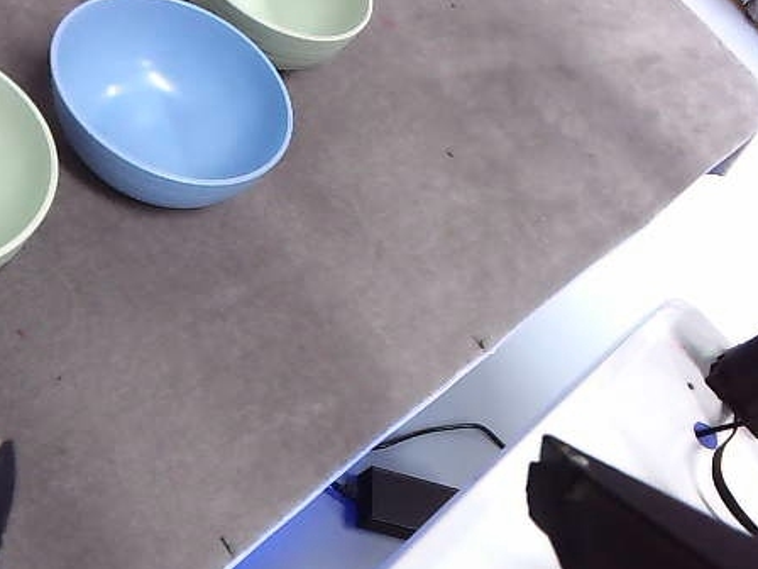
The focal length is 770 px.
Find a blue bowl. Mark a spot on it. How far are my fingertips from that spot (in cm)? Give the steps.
Where the fingertips would meet: pixel (275, 464), depth ≈ 13.3 cm
Blue bowl: pixel (166, 95), depth ≈ 47.8 cm
Forward = object depth - fingertip depth = 47.8 - 13.3 = 34.5 cm
Right of the fingertips ≈ -6.8 cm
Down from the fingertips ≈ -16.0 cm
Straight-line distance = √(forward² + right² + down²) = √(34.5² + (-6.8)² + (-16.0)²) = 38.6 cm
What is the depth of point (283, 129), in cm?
43.8
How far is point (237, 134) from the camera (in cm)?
46.5
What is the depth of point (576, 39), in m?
0.753
